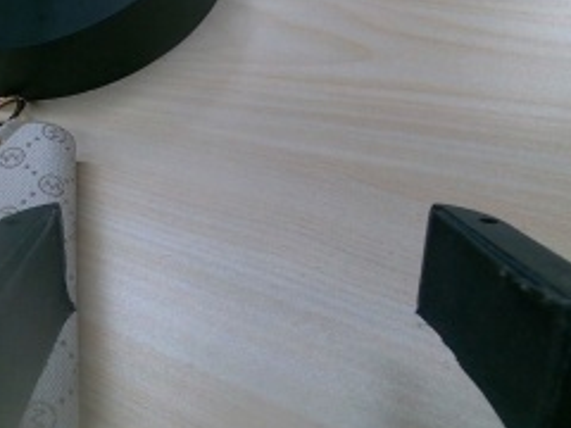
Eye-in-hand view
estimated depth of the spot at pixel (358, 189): 17.2 cm.
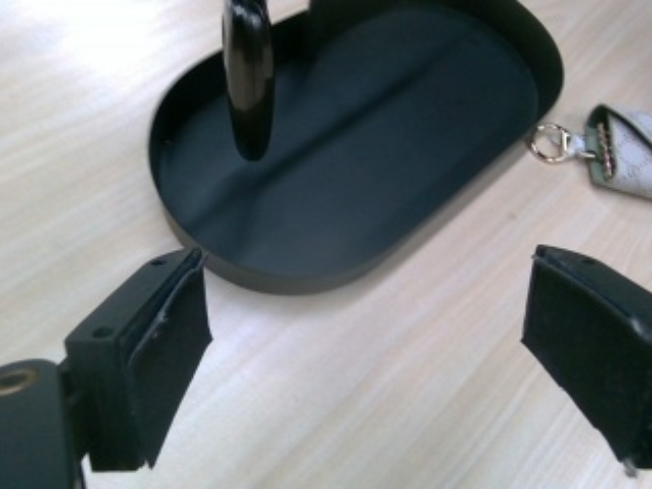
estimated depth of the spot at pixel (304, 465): 19.9 cm.
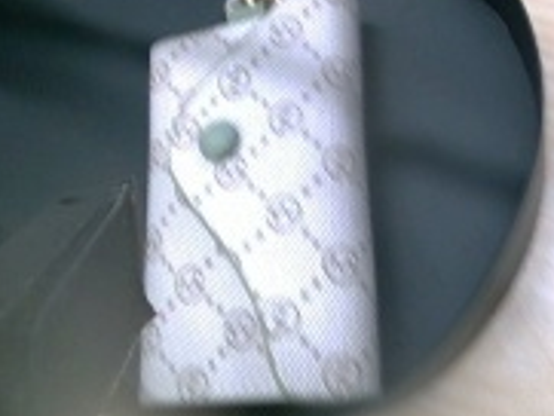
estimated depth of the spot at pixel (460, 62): 17.3 cm.
